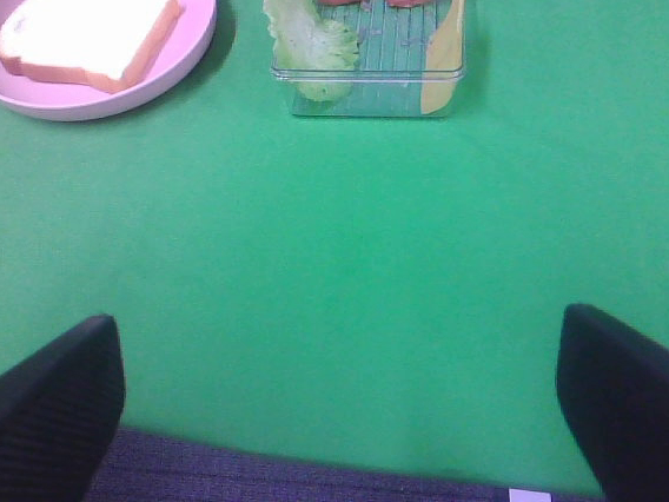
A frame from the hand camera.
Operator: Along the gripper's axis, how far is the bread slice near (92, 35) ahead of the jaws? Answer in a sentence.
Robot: Along where the gripper points, the separation between its tips and the bread slice near (92, 35) is 38.4 cm.
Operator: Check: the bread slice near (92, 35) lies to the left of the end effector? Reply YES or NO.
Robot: YES
